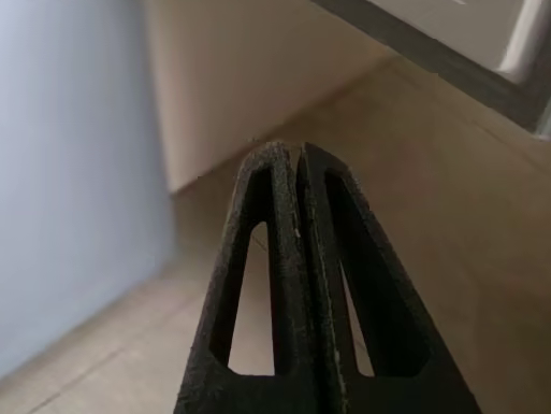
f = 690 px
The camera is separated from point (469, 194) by 1.376m.
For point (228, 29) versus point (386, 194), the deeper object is point (386, 194).
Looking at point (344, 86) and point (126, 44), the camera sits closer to point (126, 44).
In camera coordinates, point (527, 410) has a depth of 1.146m.
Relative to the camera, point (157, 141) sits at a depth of 1.024m.
